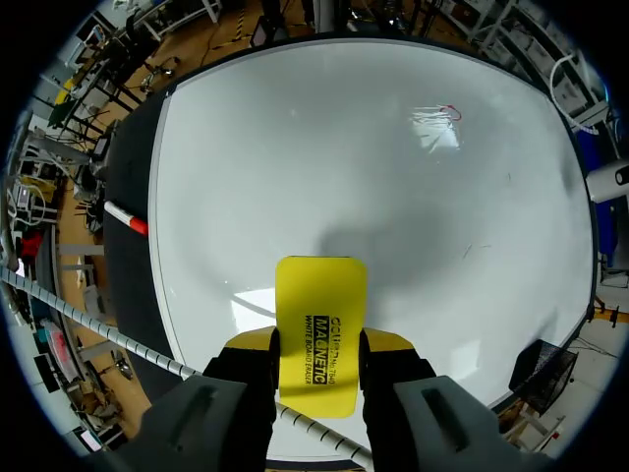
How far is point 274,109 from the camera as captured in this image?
188 mm

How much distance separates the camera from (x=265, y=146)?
18.6 centimetres

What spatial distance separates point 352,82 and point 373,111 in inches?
1.99

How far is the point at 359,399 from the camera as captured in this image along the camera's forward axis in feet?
0.552

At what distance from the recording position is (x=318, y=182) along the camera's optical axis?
18.1 centimetres

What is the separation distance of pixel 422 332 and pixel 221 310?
7.79 inches

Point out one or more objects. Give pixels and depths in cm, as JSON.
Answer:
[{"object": "eraser", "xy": [319, 319], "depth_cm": 10.4}]

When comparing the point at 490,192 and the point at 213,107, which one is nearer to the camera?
the point at 490,192

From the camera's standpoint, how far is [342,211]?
0.179 m

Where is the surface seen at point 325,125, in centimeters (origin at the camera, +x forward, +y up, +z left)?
(18.4, 11.4, -0.6)

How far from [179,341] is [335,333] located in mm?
204

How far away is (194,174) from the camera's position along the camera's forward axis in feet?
0.623

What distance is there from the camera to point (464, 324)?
167 millimetres

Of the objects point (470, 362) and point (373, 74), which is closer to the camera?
point (470, 362)

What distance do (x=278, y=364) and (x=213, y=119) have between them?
0.253 metres

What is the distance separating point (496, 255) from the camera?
167 mm

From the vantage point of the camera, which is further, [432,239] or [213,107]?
[213,107]

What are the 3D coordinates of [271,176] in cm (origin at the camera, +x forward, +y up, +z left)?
(18.4, 6.0, 4.5)
